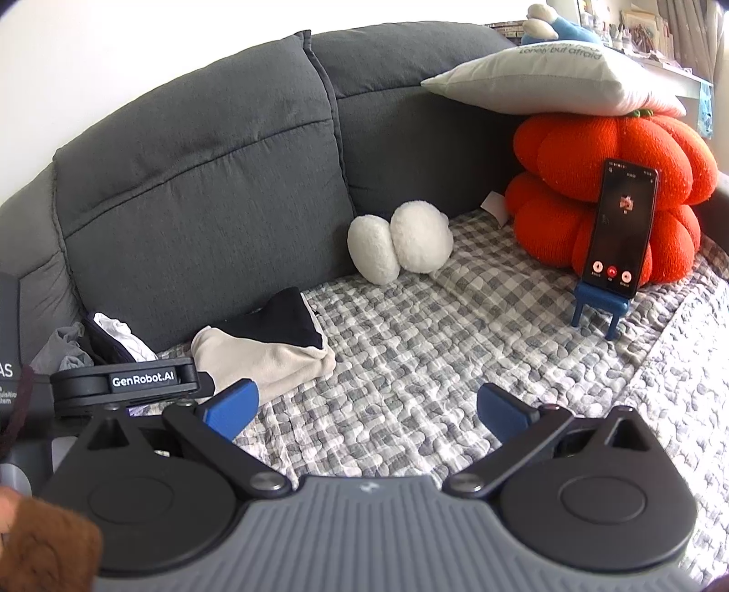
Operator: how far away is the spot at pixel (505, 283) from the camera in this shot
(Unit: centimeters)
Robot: 44.3 cm
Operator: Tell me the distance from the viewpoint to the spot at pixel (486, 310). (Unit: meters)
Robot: 0.437 m
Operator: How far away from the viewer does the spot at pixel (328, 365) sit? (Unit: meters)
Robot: 0.402 m
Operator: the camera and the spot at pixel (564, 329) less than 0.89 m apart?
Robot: yep
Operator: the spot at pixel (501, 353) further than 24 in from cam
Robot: nope
